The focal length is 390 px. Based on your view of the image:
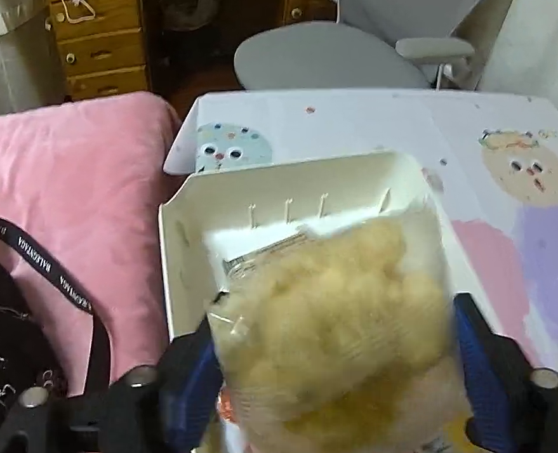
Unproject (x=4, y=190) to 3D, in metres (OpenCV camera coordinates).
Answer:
(-0.492, -0.052, 0.567)

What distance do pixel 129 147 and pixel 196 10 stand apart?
106.4 cm

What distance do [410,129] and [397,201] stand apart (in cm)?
17.1

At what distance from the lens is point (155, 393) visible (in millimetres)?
80

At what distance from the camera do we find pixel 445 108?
21.86 inches

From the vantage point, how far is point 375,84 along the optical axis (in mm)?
901

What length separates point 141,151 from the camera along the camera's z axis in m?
0.632

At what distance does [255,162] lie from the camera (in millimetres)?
465

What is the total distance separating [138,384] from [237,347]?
0.087 feet

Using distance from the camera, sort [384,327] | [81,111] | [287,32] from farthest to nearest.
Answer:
[287,32] → [81,111] → [384,327]

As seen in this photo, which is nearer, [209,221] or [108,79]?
[209,221]

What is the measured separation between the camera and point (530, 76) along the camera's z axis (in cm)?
65.9

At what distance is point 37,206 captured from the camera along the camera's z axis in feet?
1.838

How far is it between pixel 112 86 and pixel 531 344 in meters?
1.464

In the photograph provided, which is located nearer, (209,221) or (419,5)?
(209,221)

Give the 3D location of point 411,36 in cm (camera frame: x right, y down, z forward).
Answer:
(31.9, -47.4, 84.9)

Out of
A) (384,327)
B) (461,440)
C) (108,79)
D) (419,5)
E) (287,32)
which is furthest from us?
(108,79)

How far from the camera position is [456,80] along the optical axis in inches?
32.29

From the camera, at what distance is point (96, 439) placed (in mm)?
71

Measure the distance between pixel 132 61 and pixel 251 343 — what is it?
1.393 metres

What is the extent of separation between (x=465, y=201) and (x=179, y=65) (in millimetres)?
1550

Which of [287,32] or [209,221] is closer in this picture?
[209,221]

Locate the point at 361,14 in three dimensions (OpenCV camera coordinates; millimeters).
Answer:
(220, -605, 982)
